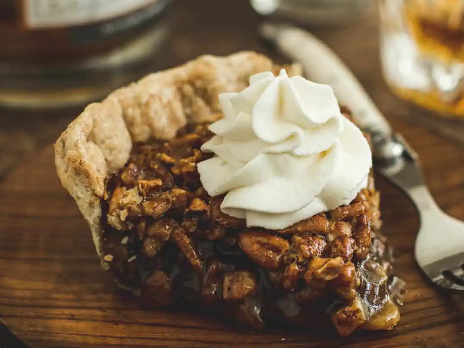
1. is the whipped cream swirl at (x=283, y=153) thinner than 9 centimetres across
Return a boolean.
true
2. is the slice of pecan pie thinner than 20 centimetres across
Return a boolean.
true
